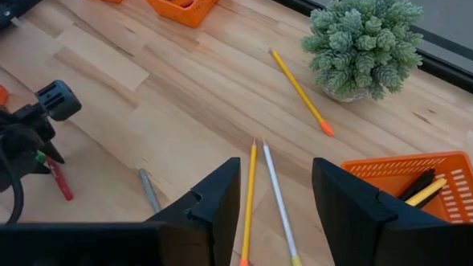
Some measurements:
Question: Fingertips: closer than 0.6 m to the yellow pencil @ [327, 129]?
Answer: Yes.

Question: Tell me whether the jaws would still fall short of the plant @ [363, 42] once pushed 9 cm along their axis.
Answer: Yes.

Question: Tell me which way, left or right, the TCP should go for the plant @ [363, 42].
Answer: Right for the plant @ [363, 42].

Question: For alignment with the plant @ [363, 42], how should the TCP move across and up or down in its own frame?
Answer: In the end effector's frame, pointing the fingers straight at the plant @ [363, 42] calls for a shift of 0.111 m to the right and 0.038 m up.

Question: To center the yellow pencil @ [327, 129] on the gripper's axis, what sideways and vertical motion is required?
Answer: You'd move 0.094 m to the right and 0.088 m down.

